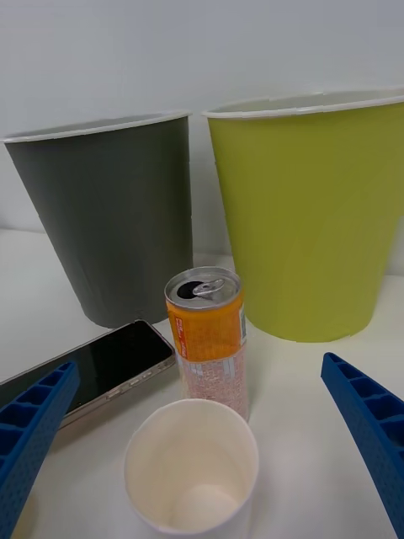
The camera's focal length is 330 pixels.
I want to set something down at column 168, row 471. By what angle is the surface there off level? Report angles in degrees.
86 deg.
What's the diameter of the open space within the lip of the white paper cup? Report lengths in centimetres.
6 centimeters.
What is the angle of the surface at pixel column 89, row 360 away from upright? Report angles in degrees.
88 deg.
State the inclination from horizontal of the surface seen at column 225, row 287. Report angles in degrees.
2 deg.
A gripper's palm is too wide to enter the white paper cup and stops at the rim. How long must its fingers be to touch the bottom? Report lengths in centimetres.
8 centimeters.
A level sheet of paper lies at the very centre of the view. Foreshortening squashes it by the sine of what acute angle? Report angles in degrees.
29 deg.
